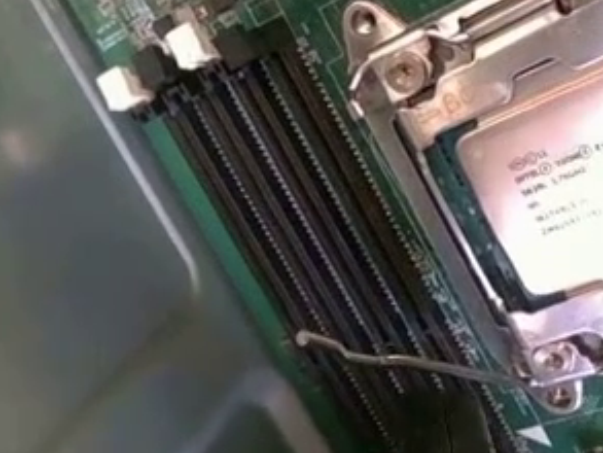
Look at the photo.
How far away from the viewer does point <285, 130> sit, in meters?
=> About 0.176 m.
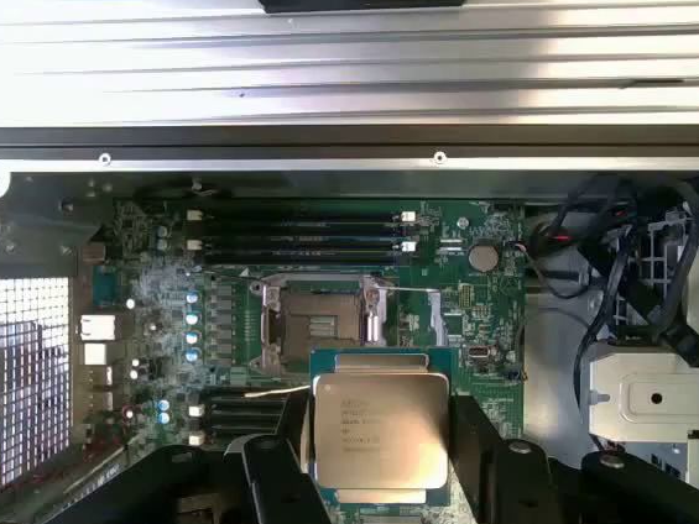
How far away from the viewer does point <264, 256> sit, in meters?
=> About 0.347 m.
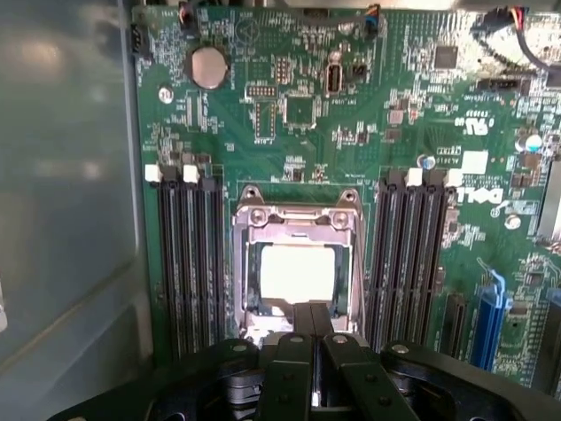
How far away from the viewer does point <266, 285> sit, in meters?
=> About 0.202 m.
